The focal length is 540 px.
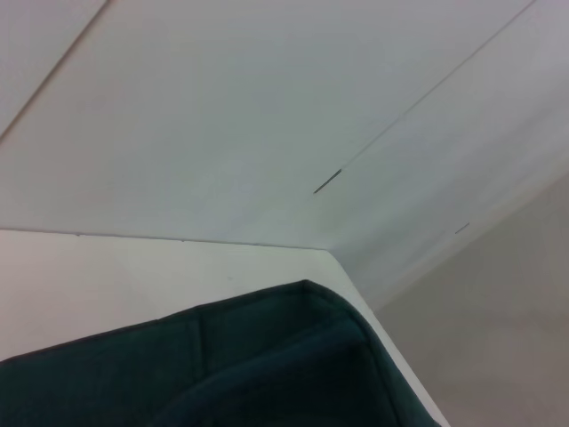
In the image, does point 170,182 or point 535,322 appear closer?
point 170,182

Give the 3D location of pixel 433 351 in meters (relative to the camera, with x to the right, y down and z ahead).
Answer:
(0.473, 0.416, 1.668)

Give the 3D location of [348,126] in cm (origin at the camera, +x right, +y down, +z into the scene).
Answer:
(6.9, -8.9, 54.1)

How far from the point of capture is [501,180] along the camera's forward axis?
1104mm

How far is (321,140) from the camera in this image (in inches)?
21.03

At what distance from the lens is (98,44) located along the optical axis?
0.302 metres

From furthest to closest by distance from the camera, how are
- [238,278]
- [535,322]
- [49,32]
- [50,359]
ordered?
[535,322]
[238,278]
[50,359]
[49,32]

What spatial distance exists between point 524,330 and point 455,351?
205 millimetres

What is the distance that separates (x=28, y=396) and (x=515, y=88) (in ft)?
2.132

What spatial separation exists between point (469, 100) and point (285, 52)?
345 millimetres

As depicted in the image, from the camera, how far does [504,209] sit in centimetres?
143.3

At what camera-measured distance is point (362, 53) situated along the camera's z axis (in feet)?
1.469

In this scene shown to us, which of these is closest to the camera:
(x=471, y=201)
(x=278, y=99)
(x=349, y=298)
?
(x=278, y=99)

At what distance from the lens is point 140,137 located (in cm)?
38.5

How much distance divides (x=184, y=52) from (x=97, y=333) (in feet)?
0.684

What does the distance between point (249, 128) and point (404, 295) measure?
1.370 metres

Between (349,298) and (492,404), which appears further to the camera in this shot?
(492,404)

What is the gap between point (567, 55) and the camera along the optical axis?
70.3 cm

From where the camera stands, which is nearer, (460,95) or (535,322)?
(460,95)

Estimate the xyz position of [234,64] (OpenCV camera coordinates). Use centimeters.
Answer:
(-3.1, -10.4, 37.4)

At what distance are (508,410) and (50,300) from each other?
153.5cm

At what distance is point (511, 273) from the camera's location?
1591mm

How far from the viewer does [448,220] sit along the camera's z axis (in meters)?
1.153
